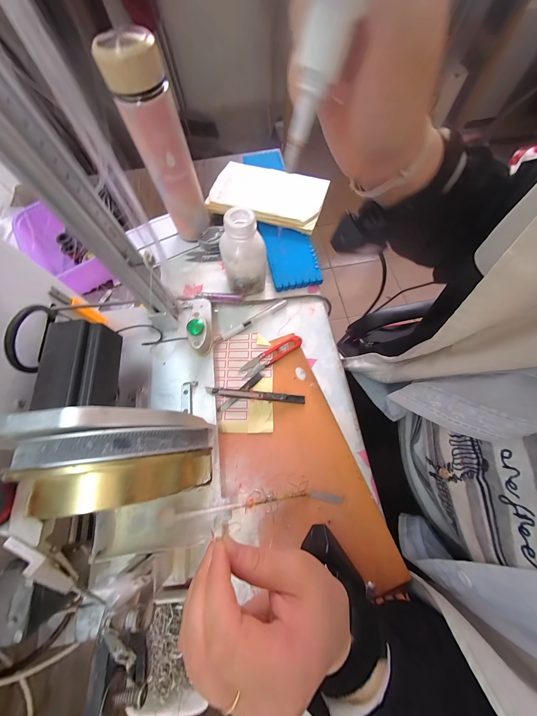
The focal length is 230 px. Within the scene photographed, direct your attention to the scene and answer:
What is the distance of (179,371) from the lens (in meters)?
0.328

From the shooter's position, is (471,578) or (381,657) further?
(471,578)

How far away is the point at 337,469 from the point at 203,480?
0.615ft

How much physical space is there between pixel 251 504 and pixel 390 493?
0.279 m

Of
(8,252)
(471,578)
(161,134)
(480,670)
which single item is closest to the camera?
(480,670)

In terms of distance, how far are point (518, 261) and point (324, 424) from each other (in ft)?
0.785

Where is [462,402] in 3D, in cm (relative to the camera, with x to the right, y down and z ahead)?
(17.3, 4.0, 20.6)

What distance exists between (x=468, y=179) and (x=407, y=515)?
1.350 ft

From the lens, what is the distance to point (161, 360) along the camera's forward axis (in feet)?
1.109

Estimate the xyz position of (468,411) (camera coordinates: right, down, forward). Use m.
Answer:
(0.173, 0.046, 0.200)

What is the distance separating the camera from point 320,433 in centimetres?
31.0

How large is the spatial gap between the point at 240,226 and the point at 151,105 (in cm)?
16.6

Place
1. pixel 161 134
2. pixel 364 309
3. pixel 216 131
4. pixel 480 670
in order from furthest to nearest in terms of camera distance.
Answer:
pixel 216 131, pixel 364 309, pixel 161 134, pixel 480 670

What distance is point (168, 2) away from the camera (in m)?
1.018

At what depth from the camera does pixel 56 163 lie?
0.164m

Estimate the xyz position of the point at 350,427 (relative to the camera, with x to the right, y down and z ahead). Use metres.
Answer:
(0.109, 0.094, 0.311)

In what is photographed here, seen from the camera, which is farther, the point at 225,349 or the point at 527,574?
the point at 225,349

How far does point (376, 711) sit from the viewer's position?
0.496 feet

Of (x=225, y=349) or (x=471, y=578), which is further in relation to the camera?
(x=225, y=349)

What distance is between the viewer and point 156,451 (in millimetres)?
135

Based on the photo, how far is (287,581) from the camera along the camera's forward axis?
154 millimetres

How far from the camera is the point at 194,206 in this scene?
1.228 feet

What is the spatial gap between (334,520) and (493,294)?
10.82 inches
